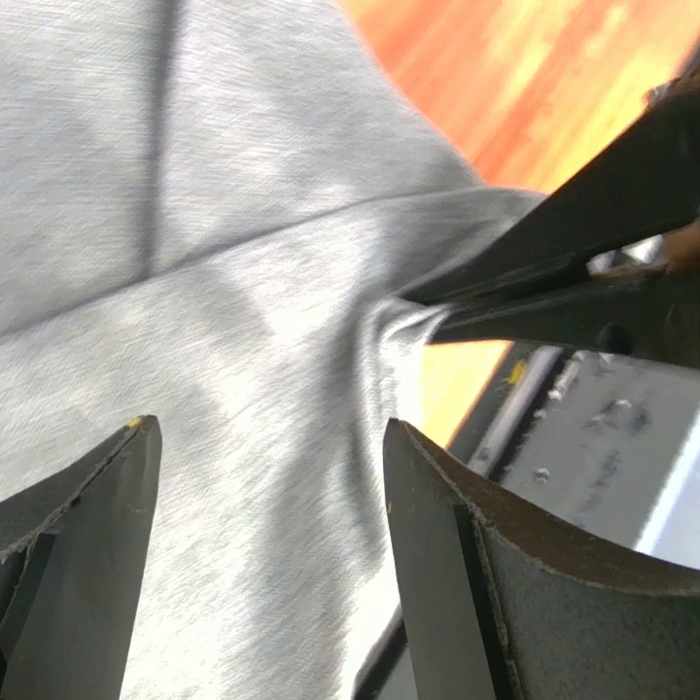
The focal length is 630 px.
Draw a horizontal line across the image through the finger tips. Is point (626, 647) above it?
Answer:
no
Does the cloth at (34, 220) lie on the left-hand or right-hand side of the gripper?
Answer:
left
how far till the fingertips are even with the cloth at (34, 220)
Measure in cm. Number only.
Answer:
4.6
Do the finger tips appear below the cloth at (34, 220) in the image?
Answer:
yes
